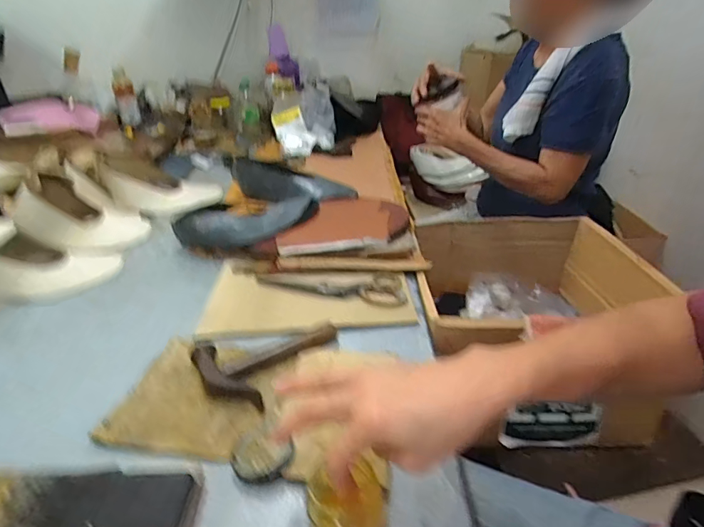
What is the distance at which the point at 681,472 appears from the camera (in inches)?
25.29

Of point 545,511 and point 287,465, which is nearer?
point 287,465

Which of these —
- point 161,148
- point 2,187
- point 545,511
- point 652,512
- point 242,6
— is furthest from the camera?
point 242,6

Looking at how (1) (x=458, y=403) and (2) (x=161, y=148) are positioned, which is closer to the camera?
(1) (x=458, y=403)

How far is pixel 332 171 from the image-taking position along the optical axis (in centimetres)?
125.1

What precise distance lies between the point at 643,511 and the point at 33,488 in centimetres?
71.0

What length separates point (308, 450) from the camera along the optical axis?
1.346 feet

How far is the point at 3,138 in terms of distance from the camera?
4.817 ft

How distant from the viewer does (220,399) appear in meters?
0.490

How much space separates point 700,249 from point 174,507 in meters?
1.350

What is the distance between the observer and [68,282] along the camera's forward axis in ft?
2.347

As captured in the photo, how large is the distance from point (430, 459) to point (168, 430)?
0.288 m

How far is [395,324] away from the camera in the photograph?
0.591 m

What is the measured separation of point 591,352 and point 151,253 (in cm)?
69.3

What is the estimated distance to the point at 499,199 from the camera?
1.048 metres

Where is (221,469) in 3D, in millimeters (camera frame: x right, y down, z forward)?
(-124, 196, 425)

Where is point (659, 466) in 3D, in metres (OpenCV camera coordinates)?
(0.446, 0.294, 0.648)

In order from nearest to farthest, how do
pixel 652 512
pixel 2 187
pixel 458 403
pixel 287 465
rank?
1. pixel 458 403
2. pixel 287 465
3. pixel 652 512
4. pixel 2 187

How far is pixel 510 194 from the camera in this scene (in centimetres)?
102.6

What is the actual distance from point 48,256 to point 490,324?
737 mm

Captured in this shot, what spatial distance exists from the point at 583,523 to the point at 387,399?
0.331m

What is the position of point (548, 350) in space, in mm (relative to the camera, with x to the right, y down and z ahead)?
(141, 62, 321)

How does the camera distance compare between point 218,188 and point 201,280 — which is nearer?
point 201,280
